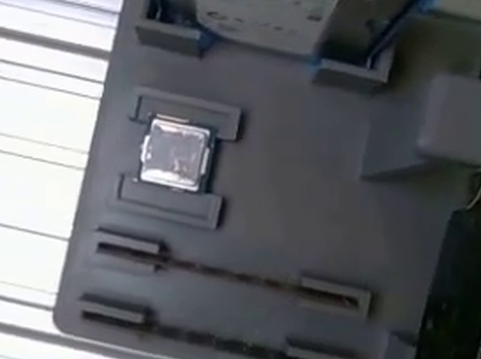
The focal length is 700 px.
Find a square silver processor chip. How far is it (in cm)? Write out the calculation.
Pixel: (177, 146)
Edges: (141, 146), (208, 161)
Size in the image = sqrt((208 - 141)**2 + (161 - 146)**2) = 69 px
Real size ~ 3.5 cm
Depth = focal length * real size / size in the image = 700 * 3.5 / 69 = 35.5 cm
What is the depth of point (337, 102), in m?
0.370
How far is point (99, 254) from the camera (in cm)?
34.5
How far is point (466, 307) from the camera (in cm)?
31.2
